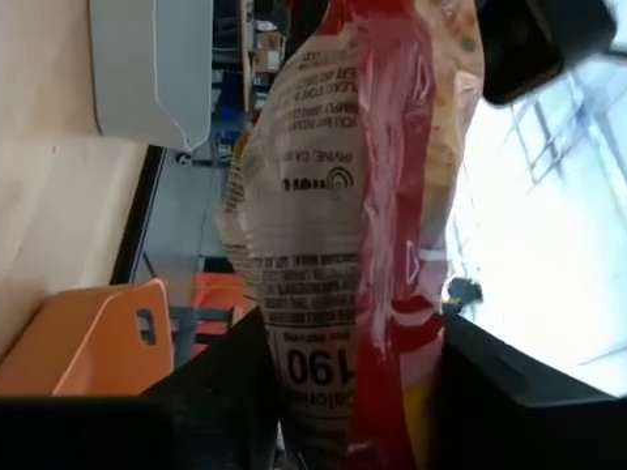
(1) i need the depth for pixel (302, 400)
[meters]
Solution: 0.071 meters
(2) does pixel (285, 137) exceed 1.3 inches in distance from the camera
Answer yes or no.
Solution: yes
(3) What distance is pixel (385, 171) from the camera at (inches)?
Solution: 2.7 inches
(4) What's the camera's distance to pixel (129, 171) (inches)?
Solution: 17.2 inches
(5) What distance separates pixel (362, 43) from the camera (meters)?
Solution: 0.071 meters
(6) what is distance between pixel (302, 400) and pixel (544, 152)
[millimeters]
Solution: 3506 millimeters
